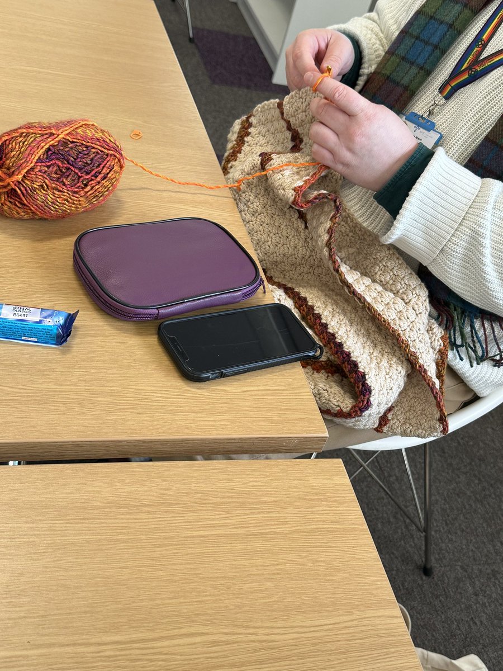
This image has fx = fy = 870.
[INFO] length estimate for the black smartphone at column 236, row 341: 14.1 centimetres.
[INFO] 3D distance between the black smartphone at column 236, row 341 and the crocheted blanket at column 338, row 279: 21.0 centimetres.
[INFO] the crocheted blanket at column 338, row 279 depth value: 99.4 centimetres.
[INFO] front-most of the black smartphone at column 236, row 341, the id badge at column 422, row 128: The black smartphone.
